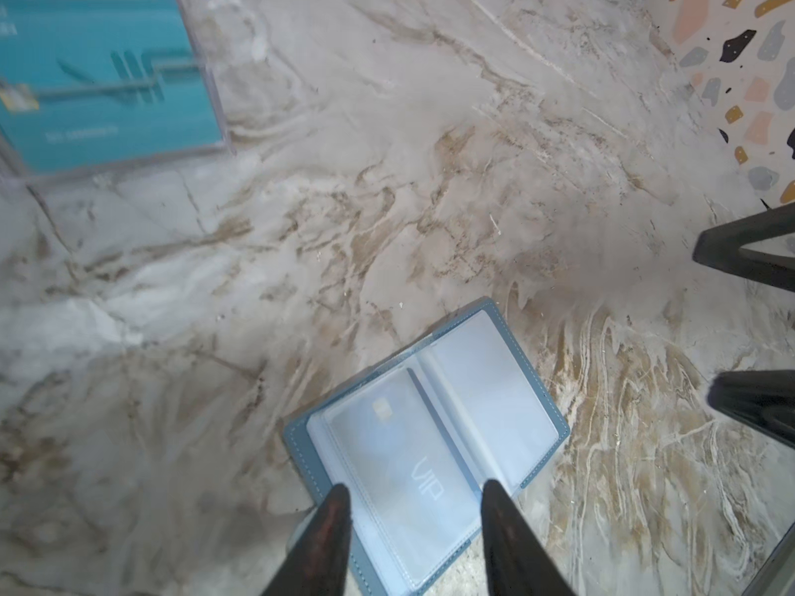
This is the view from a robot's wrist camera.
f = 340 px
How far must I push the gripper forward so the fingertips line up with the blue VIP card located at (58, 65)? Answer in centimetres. That'd be 12.1 centimetres.
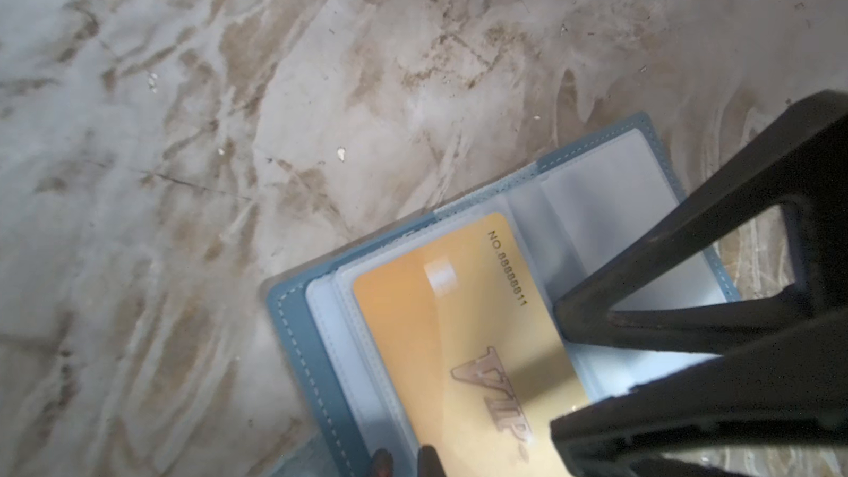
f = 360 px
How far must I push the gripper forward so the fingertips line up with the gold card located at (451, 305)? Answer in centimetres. That'd be 3.0 centimetres.
